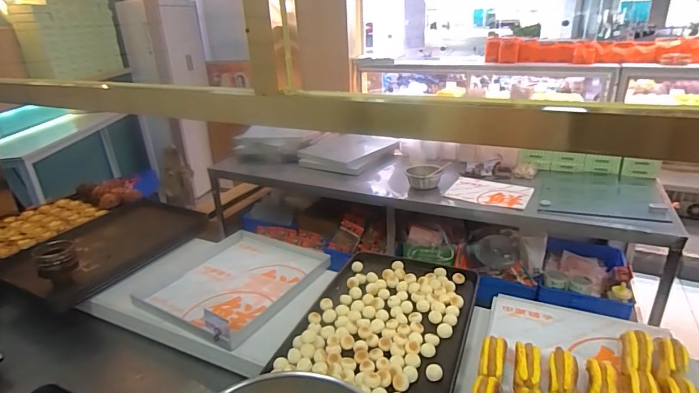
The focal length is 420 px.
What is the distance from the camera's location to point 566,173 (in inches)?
89.91

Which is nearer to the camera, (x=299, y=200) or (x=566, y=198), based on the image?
(x=566, y=198)

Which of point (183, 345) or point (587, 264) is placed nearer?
point (183, 345)

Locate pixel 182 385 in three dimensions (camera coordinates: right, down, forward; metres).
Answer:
(-0.408, 0.459, 1.020)

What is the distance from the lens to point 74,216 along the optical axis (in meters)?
1.735

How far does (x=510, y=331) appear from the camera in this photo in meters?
1.004

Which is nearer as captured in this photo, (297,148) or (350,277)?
(350,277)

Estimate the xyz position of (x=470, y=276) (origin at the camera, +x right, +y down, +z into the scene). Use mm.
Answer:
(356, 235, 1237)

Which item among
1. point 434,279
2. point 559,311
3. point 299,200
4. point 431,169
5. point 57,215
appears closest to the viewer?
point 559,311

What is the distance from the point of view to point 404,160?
2679 millimetres

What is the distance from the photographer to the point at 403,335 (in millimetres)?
1013

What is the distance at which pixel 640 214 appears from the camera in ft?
5.679

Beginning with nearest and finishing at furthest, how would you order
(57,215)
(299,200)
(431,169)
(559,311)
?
(559,311) → (57,215) → (431,169) → (299,200)

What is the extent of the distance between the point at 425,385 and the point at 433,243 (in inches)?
55.62

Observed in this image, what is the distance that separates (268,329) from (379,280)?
34.6 centimetres

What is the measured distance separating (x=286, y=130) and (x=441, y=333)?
6.377 ft

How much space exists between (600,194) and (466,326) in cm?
155.0

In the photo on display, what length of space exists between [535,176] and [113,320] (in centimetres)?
199.1

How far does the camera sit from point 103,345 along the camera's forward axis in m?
1.169

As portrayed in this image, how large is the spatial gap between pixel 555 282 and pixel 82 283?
1963mm

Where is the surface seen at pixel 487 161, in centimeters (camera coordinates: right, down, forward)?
(78.2, -20.0, 237.6)

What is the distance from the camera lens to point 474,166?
233.3 cm

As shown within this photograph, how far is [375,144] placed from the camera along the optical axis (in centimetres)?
277.1
